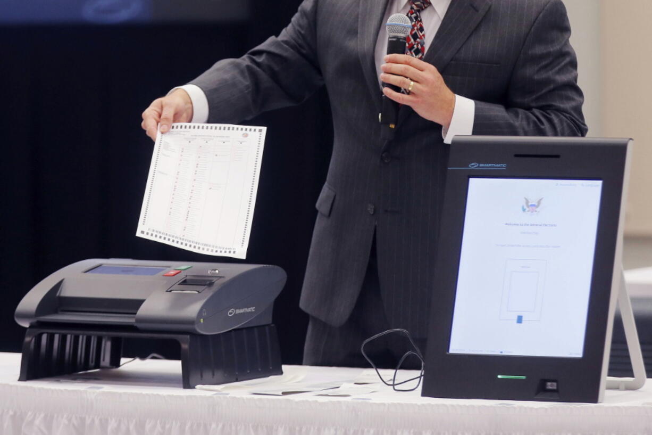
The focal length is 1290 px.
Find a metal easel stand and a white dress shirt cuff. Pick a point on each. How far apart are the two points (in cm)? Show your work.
Metal easel stand: pixel (631, 345), depth: about 219.8 cm
White dress shirt cuff: pixel (460, 118), depth: about 254.2 cm
Difference in the image plane: about 48.3 cm
Depth difference = 254.2 - 219.8 = 34.4 cm
Distance = sqrt(difference in the image plane^2 + depth difference^2) = sqrt(48.3^2 + 34.4^2) = 59.3 cm
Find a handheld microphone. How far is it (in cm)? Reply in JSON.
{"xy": [398, 48], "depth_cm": 243.2}
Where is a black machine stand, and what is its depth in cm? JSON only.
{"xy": [194, 352], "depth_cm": 221.6}
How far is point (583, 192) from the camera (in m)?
2.130
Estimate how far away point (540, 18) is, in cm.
267.1
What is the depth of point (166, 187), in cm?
230.0
